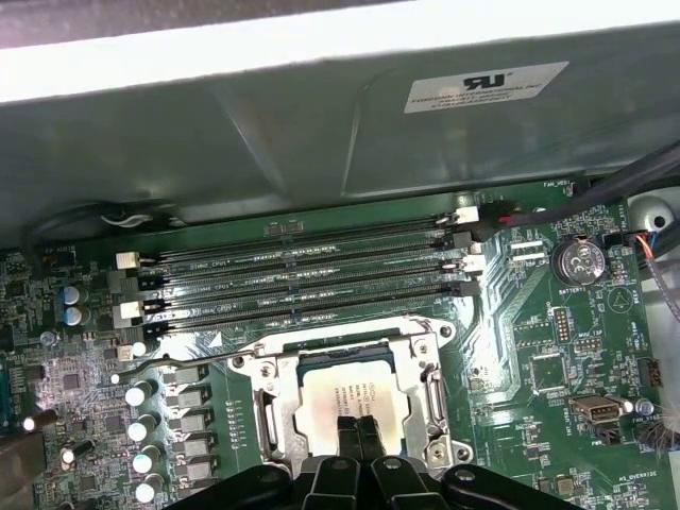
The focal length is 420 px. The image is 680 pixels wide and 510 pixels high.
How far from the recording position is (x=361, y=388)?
18.1 cm

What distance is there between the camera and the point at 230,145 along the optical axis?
10.2 centimetres

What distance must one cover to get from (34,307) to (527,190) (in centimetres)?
23.1

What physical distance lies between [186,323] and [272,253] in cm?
4.9

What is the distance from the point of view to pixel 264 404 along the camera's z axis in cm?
18.4

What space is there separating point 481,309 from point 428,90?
0.13m

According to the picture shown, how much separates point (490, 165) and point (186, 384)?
157 millimetres

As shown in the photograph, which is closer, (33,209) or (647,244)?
(33,209)

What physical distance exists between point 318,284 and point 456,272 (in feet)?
0.20

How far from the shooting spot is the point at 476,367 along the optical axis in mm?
191

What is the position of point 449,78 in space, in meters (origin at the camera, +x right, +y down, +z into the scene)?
(0.021, -0.034, 0.079)

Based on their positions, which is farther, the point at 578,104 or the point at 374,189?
the point at 374,189

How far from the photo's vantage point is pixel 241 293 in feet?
0.62

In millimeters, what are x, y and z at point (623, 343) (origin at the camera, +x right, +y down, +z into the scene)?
(132, 39, 194)

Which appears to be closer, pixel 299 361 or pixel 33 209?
pixel 33 209

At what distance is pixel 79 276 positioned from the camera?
188 millimetres

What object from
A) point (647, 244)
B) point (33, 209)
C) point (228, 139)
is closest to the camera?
point (228, 139)

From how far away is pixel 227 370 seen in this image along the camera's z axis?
0.19 metres

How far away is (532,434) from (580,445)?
0.93 inches

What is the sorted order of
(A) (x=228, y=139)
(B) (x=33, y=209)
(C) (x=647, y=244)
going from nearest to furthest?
(A) (x=228, y=139)
(B) (x=33, y=209)
(C) (x=647, y=244)

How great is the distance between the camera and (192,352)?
187mm

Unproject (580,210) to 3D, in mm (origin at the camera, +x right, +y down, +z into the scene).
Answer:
(79, -16, 136)

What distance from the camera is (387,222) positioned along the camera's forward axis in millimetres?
191
